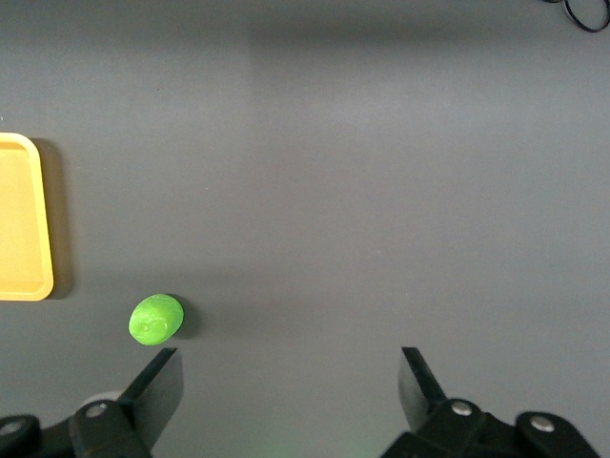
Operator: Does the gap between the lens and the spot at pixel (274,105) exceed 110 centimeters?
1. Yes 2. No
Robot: 2
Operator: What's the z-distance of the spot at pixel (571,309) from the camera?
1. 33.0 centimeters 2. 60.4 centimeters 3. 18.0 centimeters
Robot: 2
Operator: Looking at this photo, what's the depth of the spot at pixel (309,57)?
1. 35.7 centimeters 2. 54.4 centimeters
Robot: 2
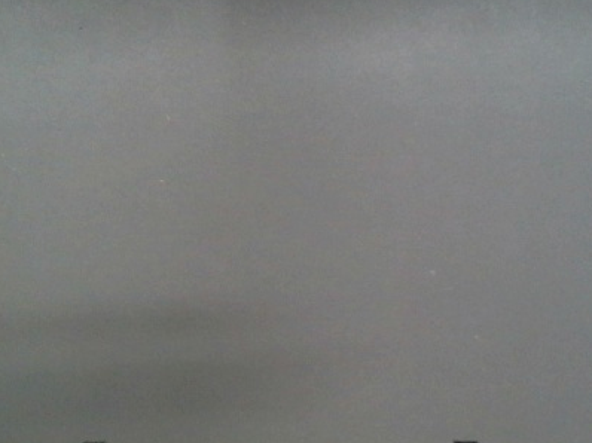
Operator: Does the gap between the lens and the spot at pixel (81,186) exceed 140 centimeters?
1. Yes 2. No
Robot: 2
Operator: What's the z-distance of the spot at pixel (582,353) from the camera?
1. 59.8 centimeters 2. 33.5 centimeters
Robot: 1
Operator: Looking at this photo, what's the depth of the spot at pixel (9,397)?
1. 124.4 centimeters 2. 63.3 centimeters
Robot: 2
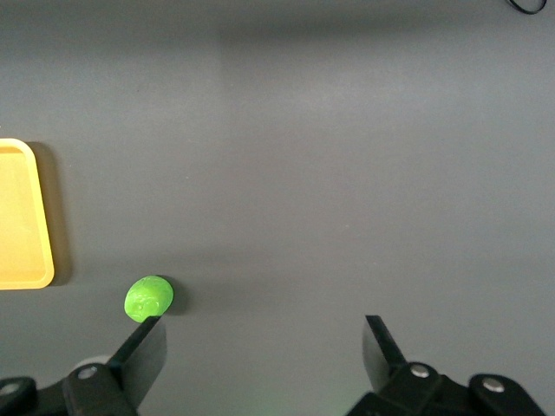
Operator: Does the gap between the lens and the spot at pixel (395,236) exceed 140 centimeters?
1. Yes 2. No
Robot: 2
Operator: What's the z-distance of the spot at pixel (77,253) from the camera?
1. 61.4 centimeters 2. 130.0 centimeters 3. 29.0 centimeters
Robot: 1
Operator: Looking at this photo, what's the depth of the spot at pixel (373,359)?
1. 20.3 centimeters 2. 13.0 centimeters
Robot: 2
